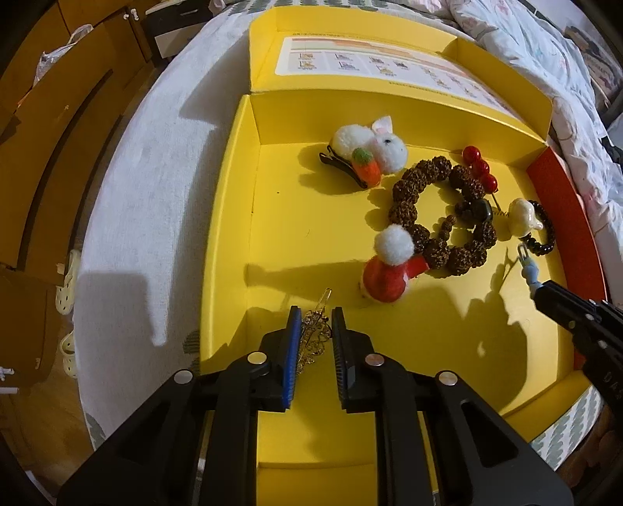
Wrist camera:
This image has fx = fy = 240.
So how far away from us is the spot at pixel (398,79) in this picture?
16.2 centimeters
How far does the spot at pixel (274,234) lie from the point of view of this shot?
16.2 centimeters
What's the camera's distance to the spot at pixel (441,83)?
17.3 centimeters
Give me the range from the camera to the spot at pixel (294,90).
14.6 centimeters
